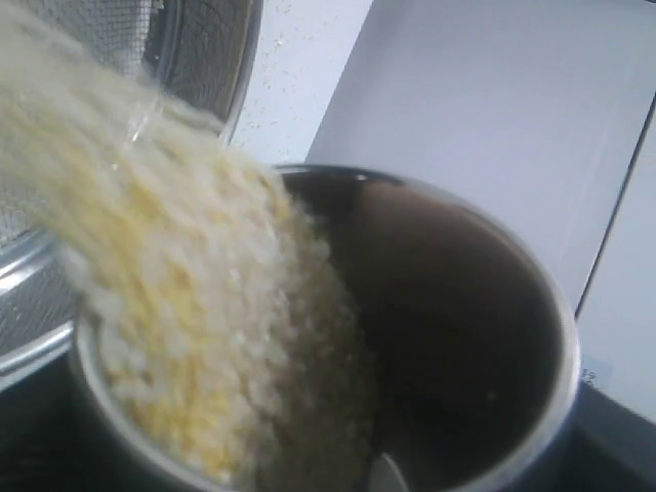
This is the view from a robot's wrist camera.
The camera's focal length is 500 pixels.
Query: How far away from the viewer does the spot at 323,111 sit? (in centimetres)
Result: 49 centimetres
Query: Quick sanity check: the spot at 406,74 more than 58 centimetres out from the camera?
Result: yep
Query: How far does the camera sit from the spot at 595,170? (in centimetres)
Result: 85 centimetres
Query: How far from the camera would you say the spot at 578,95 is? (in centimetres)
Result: 88 centimetres
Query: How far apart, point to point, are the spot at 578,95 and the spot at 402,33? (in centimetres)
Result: 34 centimetres
